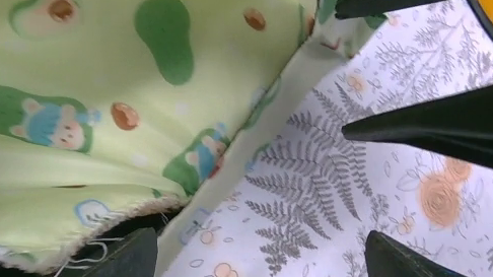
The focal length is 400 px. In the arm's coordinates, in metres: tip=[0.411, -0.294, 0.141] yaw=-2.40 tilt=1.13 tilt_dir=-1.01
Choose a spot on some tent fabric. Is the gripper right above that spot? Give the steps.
Tent fabric: at (100, 96)
Where the gripper would land: (196, 256)
Offset right in the image ≈ -0.065 m
Offset up in the image ≈ 0.088 m
Image right, in the arm's axes = (cos(yaw), sin(yaw)) = (cos(-2.40), sin(-2.40)) = (-0.737, -0.675)
Image up, in the arm's axes = (-sin(yaw), cos(yaw)) = (0.675, -0.737)
Move = offset right × image right + offset up × image up = -0.065 × (-0.737, -0.675) + 0.088 × (0.675, -0.737) = (0.107, -0.021) m
Goal = tip + move = (0.411, -0.294) + (0.107, -0.021) = (0.518, -0.315) m
Distance to move = √(0.107² + (-0.021)²) = 0.109 m
Lined up (within 0.02 m)? 0.109 ≥ 0.02, so no
